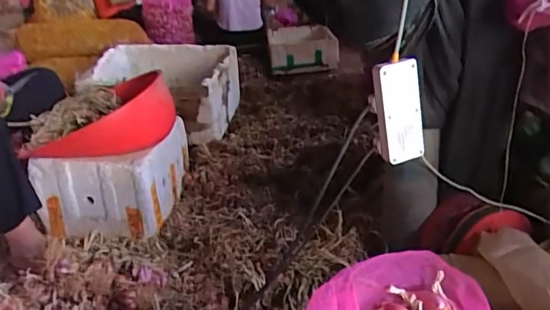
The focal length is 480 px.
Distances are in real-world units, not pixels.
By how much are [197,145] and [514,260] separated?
1334 millimetres

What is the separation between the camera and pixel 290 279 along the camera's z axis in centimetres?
116.7

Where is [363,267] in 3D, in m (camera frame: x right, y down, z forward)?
(0.118, 0.150, 0.644)

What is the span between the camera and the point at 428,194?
1301 millimetres

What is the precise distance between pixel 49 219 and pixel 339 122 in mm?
1303

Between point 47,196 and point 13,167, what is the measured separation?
0.268m

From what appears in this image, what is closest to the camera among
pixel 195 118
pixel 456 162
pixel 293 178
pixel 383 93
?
pixel 383 93

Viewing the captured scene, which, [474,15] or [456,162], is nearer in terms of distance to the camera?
[474,15]

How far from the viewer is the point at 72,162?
1.489 metres

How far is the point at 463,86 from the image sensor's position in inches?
45.80

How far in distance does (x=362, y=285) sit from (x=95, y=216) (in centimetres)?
118.7

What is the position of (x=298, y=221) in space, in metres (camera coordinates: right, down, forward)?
(0.081, 0.230, 1.672)

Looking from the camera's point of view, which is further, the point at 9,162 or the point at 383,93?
the point at 9,162

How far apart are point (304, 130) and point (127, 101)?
100.6cm

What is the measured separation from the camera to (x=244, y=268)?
1.236 m

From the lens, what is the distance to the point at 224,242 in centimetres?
133.9

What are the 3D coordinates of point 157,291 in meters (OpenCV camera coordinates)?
(-0.254, 0.294, 1.044)

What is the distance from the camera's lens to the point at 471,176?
4.440ft

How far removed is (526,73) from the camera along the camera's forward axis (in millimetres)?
1027

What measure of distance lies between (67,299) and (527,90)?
43.01 inches

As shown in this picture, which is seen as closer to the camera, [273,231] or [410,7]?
[410,7]

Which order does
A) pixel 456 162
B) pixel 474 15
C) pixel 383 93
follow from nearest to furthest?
pixel 383 93
pixel 474 15
pixel 456 162

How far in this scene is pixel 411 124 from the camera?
37.60 inches
